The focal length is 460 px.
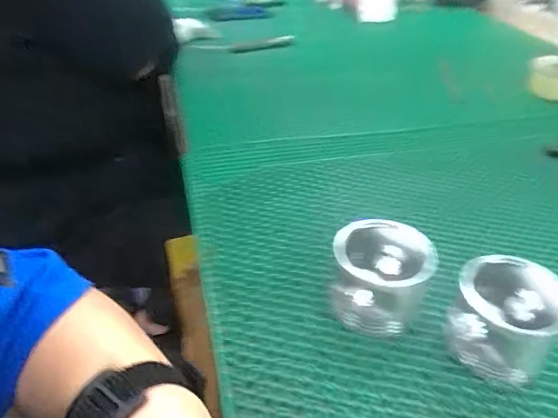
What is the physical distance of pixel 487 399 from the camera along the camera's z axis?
0.333m

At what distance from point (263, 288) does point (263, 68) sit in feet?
2.167

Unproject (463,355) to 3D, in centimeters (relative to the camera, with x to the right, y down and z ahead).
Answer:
(14.9, 11.9, 35.9)

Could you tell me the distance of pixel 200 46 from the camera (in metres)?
0.923

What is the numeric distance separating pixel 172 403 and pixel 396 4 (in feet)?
4.003

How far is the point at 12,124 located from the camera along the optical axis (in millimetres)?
767

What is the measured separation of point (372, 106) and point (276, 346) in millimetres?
990

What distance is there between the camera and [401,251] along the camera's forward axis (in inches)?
15.58

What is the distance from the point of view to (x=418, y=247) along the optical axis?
390mm

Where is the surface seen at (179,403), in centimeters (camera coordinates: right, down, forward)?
(-4.8, 9.6, 23.5)

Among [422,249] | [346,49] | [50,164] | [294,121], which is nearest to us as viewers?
[422,249]

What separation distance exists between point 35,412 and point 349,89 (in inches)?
40.99

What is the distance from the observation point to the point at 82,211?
0.822m

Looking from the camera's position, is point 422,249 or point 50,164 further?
point 50,164

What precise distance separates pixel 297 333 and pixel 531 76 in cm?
69.5

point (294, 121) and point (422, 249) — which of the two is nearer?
point (422, 249)

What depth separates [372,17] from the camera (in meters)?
1.219

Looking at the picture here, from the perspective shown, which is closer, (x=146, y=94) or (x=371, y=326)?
(x=371, y=326)

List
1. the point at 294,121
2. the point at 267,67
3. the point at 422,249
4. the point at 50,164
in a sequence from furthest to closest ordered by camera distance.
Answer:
the point at 294,121 → the point at 267,67 → the point at 50,164 → the point at 422,249

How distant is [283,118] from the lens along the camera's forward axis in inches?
46.10

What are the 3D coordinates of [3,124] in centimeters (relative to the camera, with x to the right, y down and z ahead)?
(-41.5, -12.9, 76.1)

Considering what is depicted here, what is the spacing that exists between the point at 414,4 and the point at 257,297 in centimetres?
107.7

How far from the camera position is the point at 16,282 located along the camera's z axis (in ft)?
0.917
